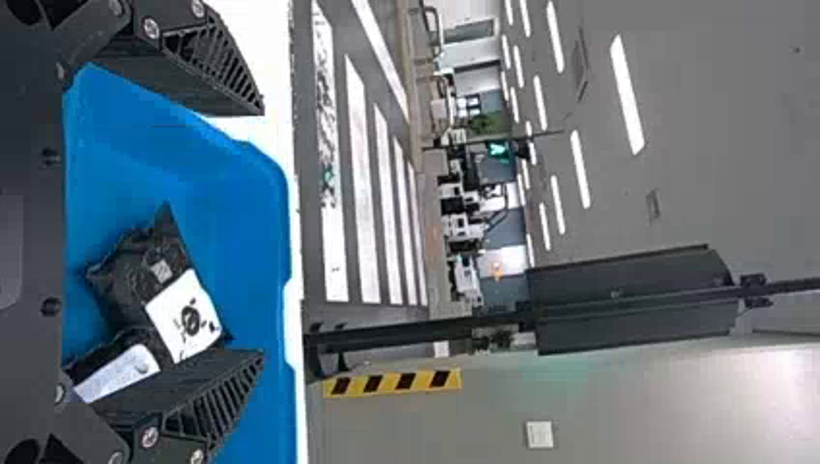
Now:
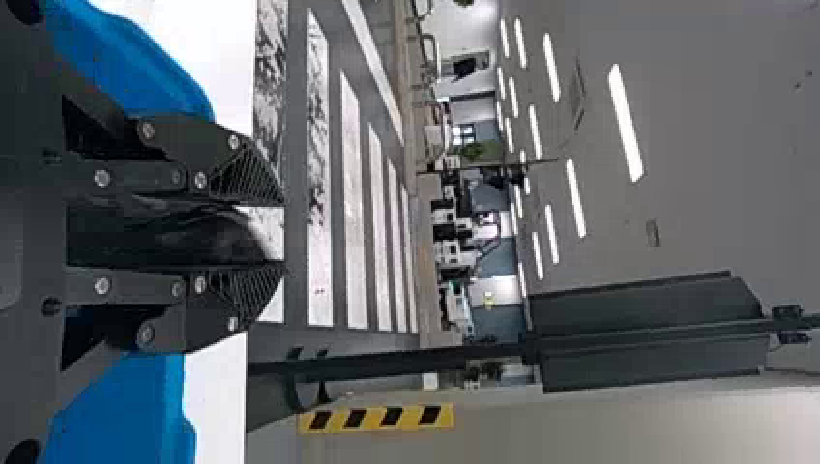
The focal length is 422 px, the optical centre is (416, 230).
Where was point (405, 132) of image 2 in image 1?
[410, 109]
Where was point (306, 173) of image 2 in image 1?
[317, 158]
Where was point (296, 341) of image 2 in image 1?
[317, 316]
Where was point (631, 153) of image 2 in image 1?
[632, 126]
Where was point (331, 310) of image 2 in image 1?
[346, 286]
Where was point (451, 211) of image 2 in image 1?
[458, 185]
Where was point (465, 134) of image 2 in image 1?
[470, 105]
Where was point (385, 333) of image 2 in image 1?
[397, 306]
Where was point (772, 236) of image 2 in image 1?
[762, 206]
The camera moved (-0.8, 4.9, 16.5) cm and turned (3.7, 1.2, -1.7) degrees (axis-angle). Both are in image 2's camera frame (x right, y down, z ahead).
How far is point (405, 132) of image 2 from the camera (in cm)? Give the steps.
Same point in image 1: (410, 109)
Lens distortion: small
With the camera's turn undone = (410, 109) rotated by (-3.7, -1.2, 1.7) degrees = (404, 138)
Disparity in y = 138 − 132 = 6 px, too small to triangulate
Depth ≈ 693.0 cm
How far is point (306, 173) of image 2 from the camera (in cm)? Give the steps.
Same point in image 1: (317, 158)
Lens distortion: small
With the camera's turn undone = (317, 158) rotated by (-3.7, -1.2, 1.7) degrees = (310, 182)
Disparity in y = 182 − 173 = 9 px, too small to triangulate
Depth ≈ 265.2 cm
